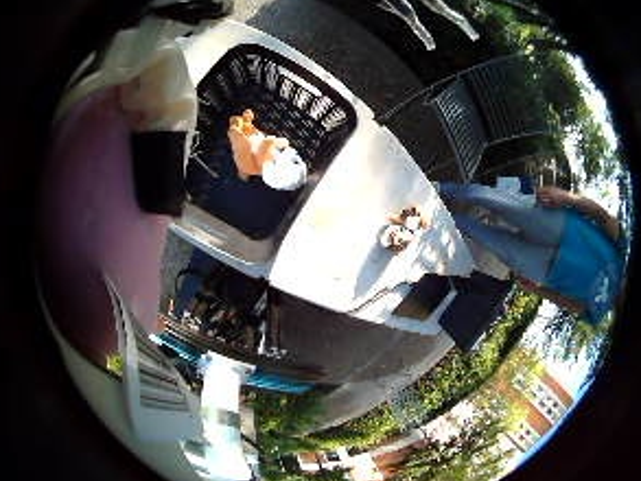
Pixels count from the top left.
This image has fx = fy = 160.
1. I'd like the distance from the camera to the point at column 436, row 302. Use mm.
Estimated at 769 millimetres.
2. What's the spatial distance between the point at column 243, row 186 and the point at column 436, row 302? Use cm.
104.2 centimetres or so.
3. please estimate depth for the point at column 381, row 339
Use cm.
I'd say 164.8 centimetres.
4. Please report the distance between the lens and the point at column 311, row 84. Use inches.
The camera is 8.7 inches from the point at column 311, row 84.
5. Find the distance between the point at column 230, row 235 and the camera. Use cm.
I'd estimate 34.2 centimetres.
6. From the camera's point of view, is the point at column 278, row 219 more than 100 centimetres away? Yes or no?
No.
